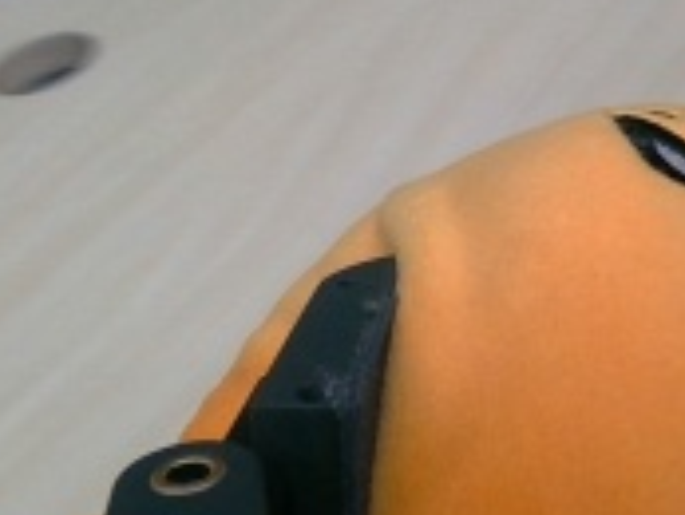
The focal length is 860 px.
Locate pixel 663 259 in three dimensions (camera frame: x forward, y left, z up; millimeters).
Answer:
(88, -34, 0)

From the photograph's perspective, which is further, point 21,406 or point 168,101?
point 168,101

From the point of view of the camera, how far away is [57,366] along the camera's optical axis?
0.932 feet

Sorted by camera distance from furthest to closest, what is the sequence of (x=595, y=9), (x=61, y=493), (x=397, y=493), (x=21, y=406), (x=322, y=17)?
(x=322, y=17) > (x=595, y=9) > (x=21, y=406) > (x=61, y=493) > (x=397, y=493)

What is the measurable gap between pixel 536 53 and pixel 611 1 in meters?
0.045

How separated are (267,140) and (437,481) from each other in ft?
0.873

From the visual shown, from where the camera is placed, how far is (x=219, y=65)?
384 mm

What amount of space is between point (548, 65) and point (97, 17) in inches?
8.97

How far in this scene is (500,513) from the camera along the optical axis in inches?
3.11

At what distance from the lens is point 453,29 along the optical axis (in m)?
0.360

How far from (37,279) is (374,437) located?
251mm

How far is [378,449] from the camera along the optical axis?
8.7 centimetres

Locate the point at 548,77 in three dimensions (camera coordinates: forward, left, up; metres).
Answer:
(0.322, -0.079, 0.069)

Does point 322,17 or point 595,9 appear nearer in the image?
point 595,9

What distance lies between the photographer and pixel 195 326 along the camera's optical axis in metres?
0.280

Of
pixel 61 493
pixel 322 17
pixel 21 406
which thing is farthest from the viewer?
pixel 322 17

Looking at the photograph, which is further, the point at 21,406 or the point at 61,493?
the point at 21,406

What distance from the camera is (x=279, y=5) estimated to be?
0.408m

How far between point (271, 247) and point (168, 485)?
22.6 cm

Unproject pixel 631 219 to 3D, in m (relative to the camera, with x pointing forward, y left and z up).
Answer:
(0.092, -0.032, 0.004)

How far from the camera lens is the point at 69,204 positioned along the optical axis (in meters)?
0.341

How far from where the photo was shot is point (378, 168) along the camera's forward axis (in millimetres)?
310

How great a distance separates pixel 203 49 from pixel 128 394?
0.184 metres
